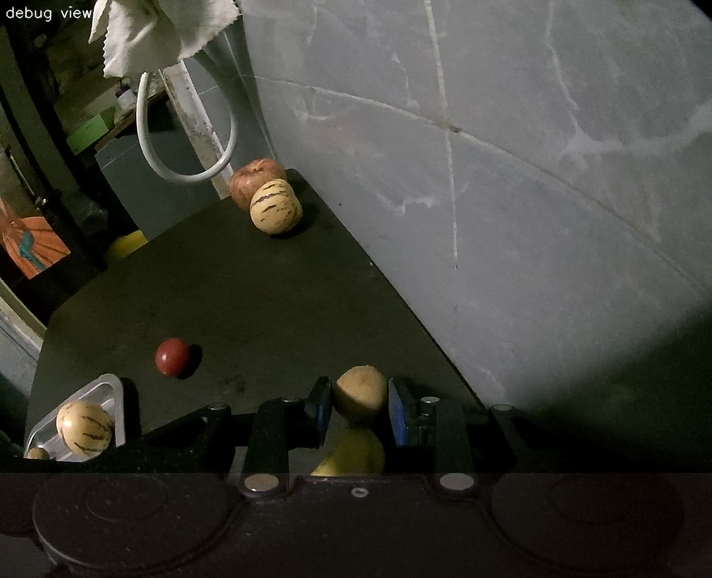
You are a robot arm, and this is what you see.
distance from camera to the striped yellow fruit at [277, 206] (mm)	293
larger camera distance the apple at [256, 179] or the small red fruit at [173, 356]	apple
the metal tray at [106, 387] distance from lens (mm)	235
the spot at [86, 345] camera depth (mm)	298
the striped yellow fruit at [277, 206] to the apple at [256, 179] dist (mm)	63
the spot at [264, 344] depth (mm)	241
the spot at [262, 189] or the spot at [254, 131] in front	spot at [262, 189]
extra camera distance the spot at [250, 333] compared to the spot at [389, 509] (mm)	203
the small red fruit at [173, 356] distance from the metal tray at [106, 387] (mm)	99
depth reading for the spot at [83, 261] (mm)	1139
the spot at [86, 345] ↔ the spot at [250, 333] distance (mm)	250
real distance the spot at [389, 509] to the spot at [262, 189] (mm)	303
